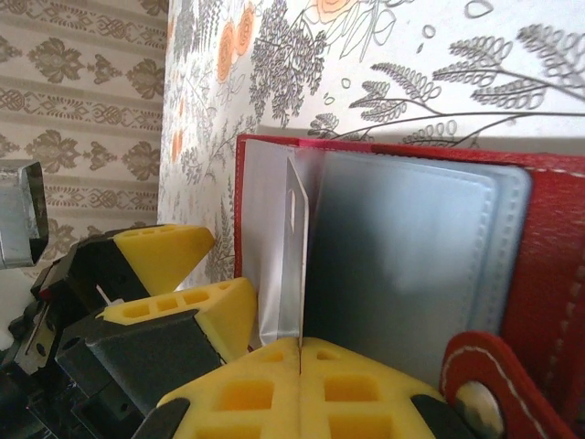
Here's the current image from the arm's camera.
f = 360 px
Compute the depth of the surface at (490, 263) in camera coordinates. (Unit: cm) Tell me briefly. The z-distance from the camera to the surface at (490, 263) is 6.5cm.
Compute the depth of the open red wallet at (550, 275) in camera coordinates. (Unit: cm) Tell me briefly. The z-distance from the camera to the open red wallet at (550, 275) is 5.6cm.
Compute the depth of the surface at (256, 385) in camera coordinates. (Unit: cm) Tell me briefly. The z-distance from the camera to the surface at (256, 385) is 7.1cm.
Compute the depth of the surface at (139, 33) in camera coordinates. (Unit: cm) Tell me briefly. The z-distance from the camera to the surface at (139, 33) is 60.0cm.
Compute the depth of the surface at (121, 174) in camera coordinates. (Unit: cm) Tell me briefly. The z-distance from the camera to the surface at (121, 174) is 61.0cm.
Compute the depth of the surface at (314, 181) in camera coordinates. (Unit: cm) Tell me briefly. The z-distance from the camera to the surface at (314, 181) is 12.3cm.
